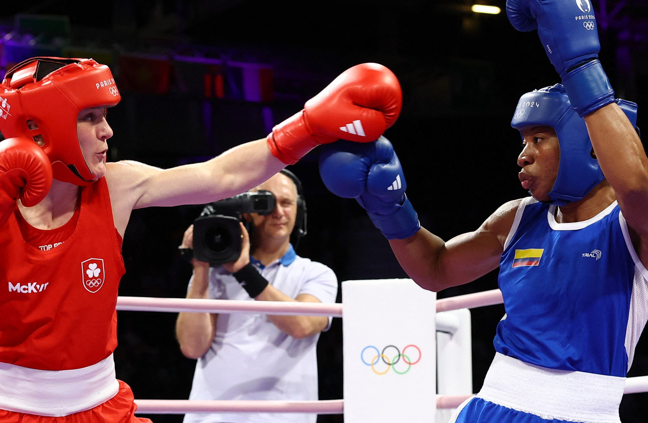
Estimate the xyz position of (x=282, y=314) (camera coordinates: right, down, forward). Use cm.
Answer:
(-12, 30, 228)

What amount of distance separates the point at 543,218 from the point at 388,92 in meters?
0.44

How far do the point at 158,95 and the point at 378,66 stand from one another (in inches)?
280

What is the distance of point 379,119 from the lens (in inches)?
69.0

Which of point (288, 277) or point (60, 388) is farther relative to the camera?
point (288, 277)

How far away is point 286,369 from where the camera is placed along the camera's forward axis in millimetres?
2427

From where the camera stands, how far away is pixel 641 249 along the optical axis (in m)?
1.54

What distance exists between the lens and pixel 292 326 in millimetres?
2409

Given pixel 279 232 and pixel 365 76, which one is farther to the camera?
pixel 279 232

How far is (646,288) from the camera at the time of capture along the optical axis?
1.57m

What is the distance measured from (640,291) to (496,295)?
523 millimetres

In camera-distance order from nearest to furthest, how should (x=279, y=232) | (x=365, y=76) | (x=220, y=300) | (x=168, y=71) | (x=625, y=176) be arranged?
(x=625, y=176)
(x=365, y=76)
(x=220, y=300)
(x=279, y=232)
(x=168, y=71)

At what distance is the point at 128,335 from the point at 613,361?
6.48 meters

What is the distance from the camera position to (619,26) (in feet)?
29.4

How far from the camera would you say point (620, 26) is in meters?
8.96

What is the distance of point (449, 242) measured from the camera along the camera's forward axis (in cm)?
194

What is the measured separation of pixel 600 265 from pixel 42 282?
111 cm

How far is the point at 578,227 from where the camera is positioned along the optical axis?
1.63m

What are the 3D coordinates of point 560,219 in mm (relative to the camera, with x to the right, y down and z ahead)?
(506, 17, 1709)

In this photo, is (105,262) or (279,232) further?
(279,232)

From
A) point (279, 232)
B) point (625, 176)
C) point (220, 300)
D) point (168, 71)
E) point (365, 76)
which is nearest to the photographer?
point (625, 176)

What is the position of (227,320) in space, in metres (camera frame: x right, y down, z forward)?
(-0.30, 0.34, 2.47)

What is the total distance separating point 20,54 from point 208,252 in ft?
21.7
